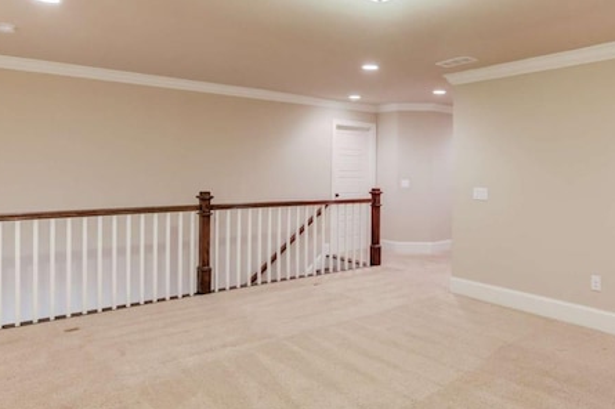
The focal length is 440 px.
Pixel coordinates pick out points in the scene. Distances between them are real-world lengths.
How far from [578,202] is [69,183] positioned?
17.2 ft

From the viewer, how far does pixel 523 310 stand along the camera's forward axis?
421 cm

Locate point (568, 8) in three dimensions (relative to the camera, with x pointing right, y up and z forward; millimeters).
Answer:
(1735, 1299, 2688)

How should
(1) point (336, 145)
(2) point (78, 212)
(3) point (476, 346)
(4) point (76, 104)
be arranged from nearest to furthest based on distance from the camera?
(3) point (476, 346) → (2) point (78, 212) → (4) point (76, 104) → (1) point (336, 145)

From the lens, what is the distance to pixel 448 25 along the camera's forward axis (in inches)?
123

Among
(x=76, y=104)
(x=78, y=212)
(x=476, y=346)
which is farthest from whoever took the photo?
(x=76, y=104)

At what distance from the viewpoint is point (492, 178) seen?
446cm

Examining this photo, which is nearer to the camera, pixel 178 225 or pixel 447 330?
pixel 447 330

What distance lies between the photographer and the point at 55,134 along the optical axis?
5.06m

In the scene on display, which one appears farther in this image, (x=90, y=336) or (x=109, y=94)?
(x=109, y=94)

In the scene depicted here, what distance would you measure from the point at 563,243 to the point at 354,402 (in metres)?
2.58

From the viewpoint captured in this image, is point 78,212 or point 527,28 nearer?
point 527,28

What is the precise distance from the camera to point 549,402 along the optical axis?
98.6 inches

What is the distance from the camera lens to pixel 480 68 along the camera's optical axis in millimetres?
4388

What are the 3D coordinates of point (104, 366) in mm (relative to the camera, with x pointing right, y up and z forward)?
(-1332, -1073, 3197)

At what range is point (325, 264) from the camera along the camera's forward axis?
6884 mm

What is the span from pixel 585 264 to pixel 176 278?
4.58m

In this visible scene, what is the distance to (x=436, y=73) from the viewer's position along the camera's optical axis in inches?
187

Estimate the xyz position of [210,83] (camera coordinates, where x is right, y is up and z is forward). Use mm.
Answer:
(-1225, 1569, 5798)

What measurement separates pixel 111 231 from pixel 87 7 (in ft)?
10.1

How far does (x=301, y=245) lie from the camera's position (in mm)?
6663

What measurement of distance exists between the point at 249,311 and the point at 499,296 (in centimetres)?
252

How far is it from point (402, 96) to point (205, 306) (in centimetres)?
393
